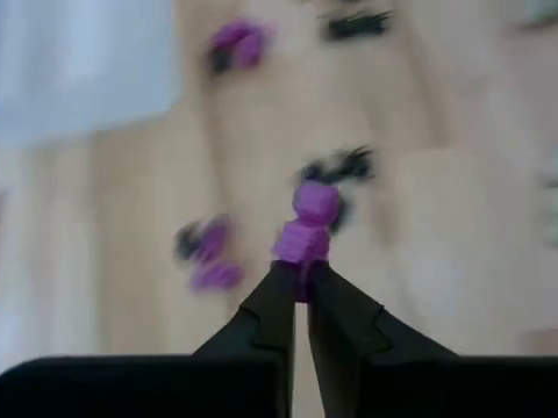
Q1. Compute the norm of the vector from the spot at (407, 207) to the purple trinket at (307, 224).
A1. It comes to 16.5 centimeters.

Q2. how far away is the purple trinket at (307, 224) from the camera in this shot
A2. 11.3 centimeters from the camera.

Q3. how much farther is the spot at (151, 232) compared to the spot at (309, 208)
A3. by 16.5 centimeters

Q4. Estimate how far from the lens the spot at (245, 119) is.
A4. About 29.5 centimeters.

Q5. How far off is the spot at (407, 207) from whoever took this picture?
A5. 25.8 centimeters from the camera.

Q6. Give me the depth of the spot at (262, 103).
A6. Somewhere near 29.6 centimeters.

Q7. What's the range from the camera to the spot at (376, 91)?
A7. 28.6 centimeters.

Q8. Find the depth of the spot at (234, 52).
A8. Depth: 31.1 centimeters.

